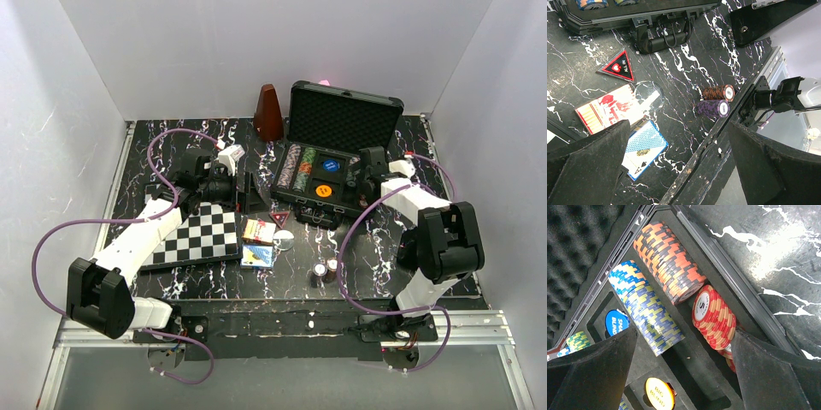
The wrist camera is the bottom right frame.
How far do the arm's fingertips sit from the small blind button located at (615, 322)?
Approximately 0.125 m.
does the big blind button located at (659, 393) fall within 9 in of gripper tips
yes
